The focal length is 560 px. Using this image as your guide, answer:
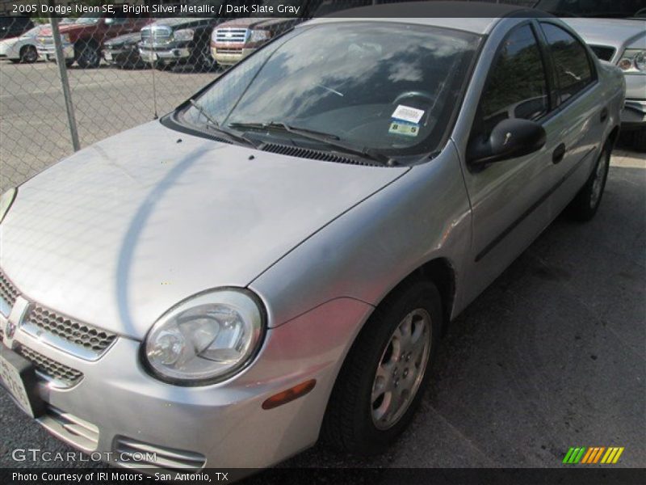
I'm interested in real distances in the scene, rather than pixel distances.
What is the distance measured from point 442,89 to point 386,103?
10.1 inches

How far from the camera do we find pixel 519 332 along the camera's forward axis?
9.84ft

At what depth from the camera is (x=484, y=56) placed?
8.52ft

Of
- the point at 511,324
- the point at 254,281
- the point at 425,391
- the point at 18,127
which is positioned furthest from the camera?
the point at 18,127

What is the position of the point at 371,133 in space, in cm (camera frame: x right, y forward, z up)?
(21, 245, 48)

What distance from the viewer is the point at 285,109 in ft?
8.84

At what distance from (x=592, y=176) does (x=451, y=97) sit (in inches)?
89.4

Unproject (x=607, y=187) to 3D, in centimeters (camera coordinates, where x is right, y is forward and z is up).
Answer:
(271, 530, 53)

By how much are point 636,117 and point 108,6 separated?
8971 millimetres

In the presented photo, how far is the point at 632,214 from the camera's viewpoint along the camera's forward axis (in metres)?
4.63

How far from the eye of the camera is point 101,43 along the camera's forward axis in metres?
11.9

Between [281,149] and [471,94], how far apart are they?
872mm

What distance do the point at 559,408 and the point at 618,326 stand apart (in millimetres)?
907

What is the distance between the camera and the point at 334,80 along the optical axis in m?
2.74

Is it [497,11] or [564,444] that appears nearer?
[564,444]

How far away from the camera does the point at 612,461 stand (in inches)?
87.0

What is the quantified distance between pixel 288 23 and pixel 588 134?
8056 millimetres

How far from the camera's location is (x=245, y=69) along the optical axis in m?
3.15

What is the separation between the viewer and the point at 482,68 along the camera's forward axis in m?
2.55

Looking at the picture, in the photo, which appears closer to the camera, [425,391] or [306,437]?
[306,437]

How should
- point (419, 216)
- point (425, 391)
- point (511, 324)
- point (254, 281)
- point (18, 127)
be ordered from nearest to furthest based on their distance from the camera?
point (254, 281) < point (419, 216) < point (425, 391) < point (511, 324) < point (18, 127)

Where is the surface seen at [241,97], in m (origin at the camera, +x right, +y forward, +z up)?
(-0.43, 2.91, 0.76)

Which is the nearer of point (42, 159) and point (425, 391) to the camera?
point (425, 391)
